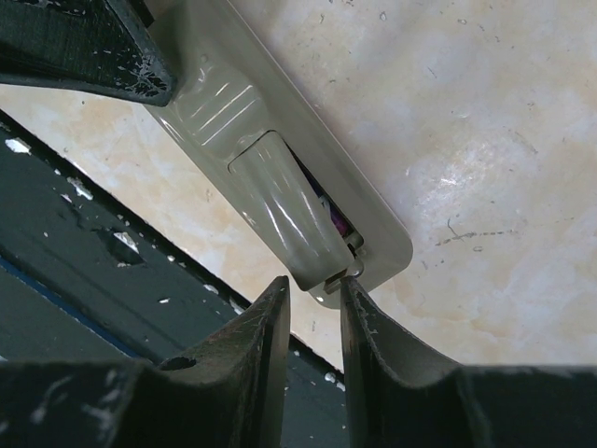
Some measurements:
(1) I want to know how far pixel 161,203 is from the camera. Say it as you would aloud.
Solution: nineteen centimetres
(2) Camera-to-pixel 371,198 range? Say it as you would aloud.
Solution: fifteen centimetres
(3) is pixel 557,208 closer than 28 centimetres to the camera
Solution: yep
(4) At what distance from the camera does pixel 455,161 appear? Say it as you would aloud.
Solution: sixteen centimetres
